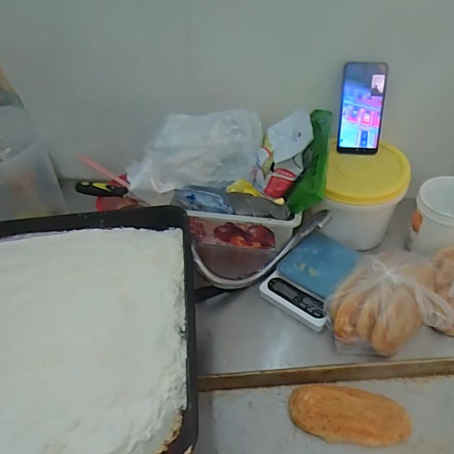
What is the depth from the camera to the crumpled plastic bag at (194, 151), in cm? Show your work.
Edges: (128, 168), (256, 159)
True span across the line of sight ≈ 23.1 cm
Span in the image = √((256 − 128)² + (168 − 159)²) = 128 px
Focal length ≈ 420 px
Depth = focal length × true span ÷ span in the image = 420 × 23.1 ÷ 128 = 75.8 cm
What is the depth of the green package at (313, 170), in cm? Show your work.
Edges: (327, 110), (296, 213)
True span across the line of sight ≈ 18.5 cm
Span in the image = √((327 − 296)² + (213 − 110)²) = 108 px
Depth = focal length × true span ÷ span in the image = 420 × 18.5 ÷ 108 = 71.9 cm
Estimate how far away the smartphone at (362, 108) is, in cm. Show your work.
Edges: (366, 62), (357, 154)
True span across the line of sight ≈ 16.9 cm
Span in the image = √((366 − 357)² + (154 − 62)²) = 92 px
Depth = focal length × true span ÷ span in the image = 420 × 16.9 ÷ 92 = 77.2 cm
